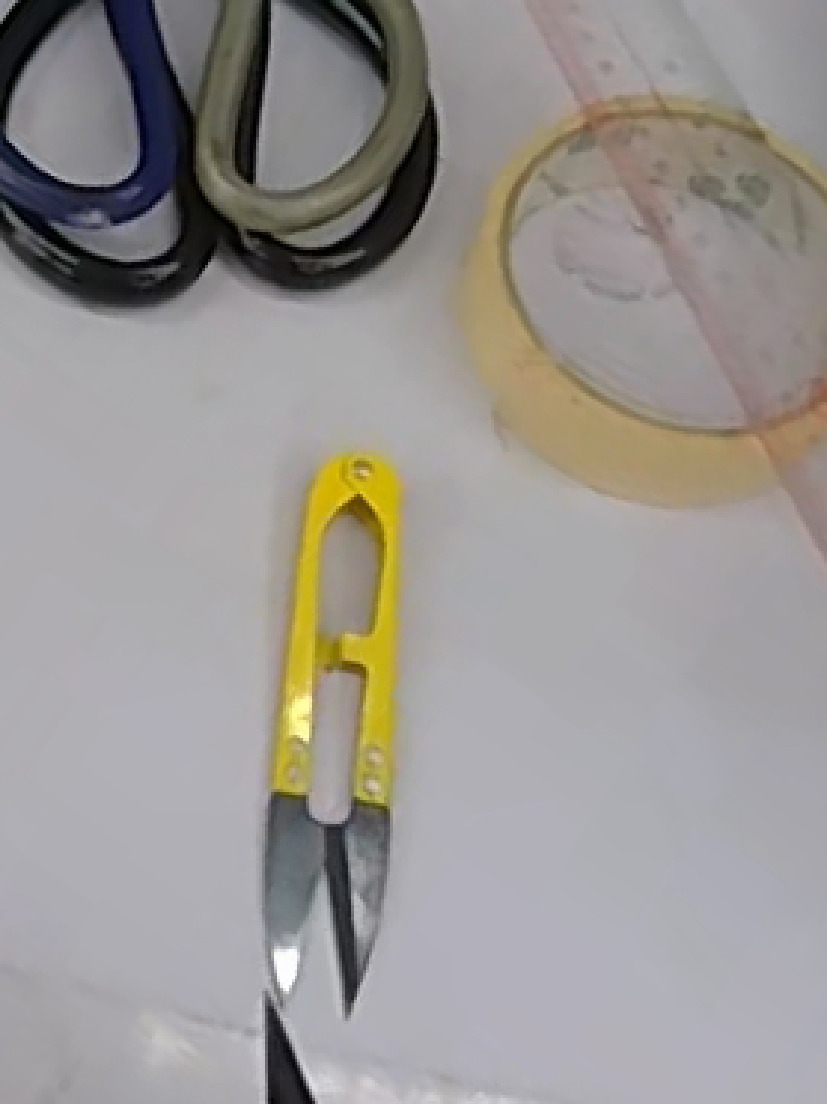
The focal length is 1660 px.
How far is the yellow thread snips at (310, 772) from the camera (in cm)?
31.9
